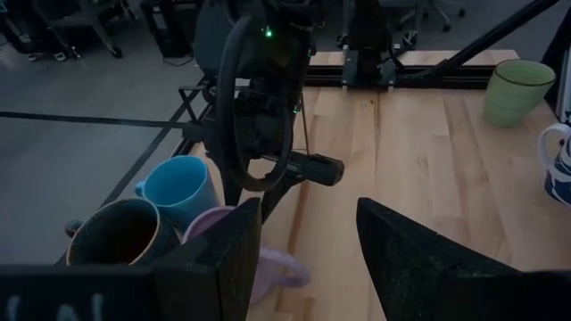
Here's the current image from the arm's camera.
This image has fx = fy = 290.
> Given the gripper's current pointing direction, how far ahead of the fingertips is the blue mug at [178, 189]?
About 28.5 cm.
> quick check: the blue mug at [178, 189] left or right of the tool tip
Left.
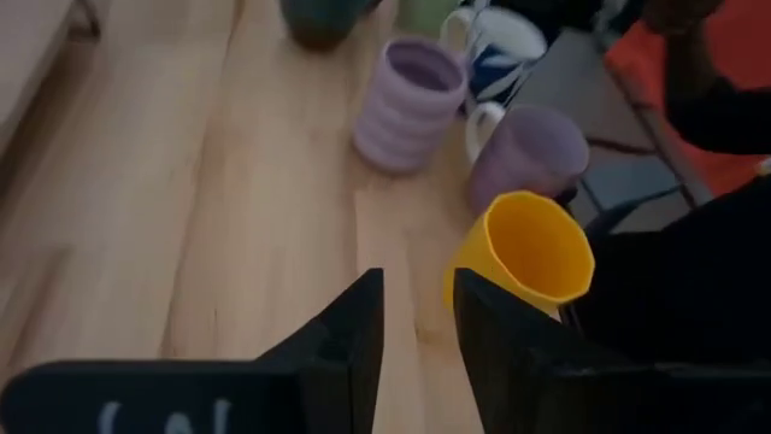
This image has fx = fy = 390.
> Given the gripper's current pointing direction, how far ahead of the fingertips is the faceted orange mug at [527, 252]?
About 20.4 cm.
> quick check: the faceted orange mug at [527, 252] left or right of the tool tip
Right.
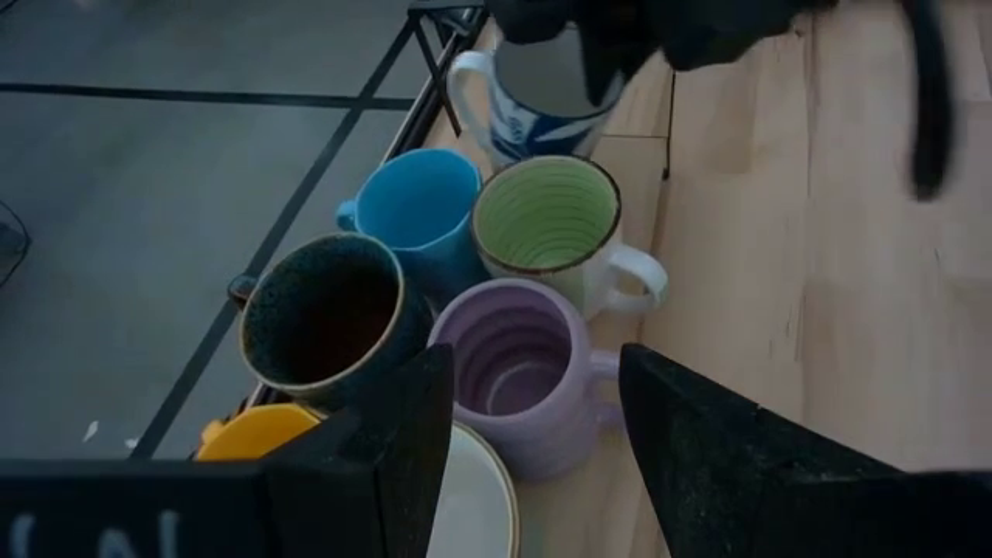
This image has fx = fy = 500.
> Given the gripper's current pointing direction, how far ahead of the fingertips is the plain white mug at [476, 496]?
About 6.9 cm.
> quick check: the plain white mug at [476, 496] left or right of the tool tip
Left.
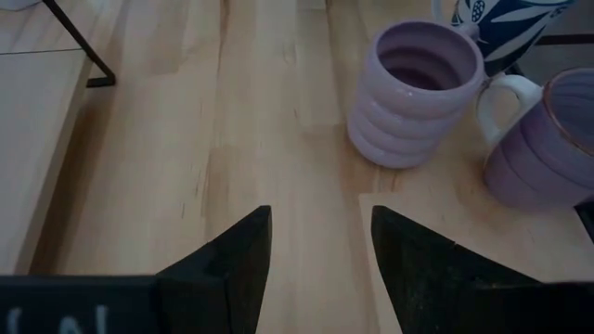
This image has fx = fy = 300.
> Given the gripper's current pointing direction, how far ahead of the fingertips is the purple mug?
About 11.1 cm.
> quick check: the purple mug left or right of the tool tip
Right.
